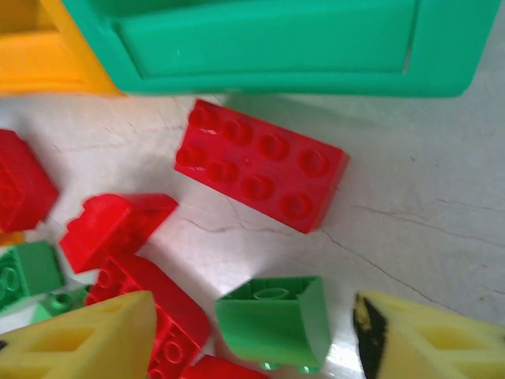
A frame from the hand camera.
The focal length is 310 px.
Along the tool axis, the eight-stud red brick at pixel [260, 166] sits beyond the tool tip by 0.039 m.
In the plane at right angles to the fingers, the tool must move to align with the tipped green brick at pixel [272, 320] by 0.006 m right and 0.009 m down.
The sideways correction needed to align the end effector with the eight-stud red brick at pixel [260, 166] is 0.003 m right.
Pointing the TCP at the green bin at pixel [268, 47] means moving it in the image up.
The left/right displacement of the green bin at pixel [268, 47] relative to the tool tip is 0.004 m right.
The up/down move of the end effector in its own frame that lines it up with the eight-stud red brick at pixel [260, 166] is 0.030 m up.
